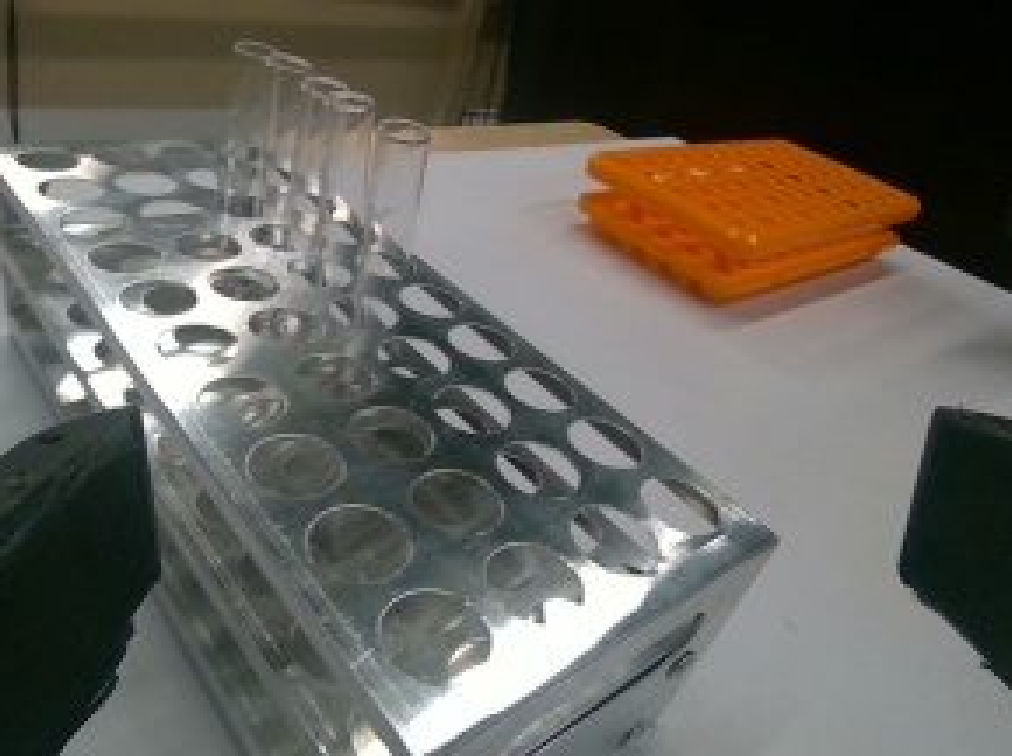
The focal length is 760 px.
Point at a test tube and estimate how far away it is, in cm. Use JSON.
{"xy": [404, 138], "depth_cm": 21.8}
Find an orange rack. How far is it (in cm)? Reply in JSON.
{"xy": [740, 215], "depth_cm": 43.2}
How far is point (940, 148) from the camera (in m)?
1.005
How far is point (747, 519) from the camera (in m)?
0.171
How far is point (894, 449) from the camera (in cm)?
35.0
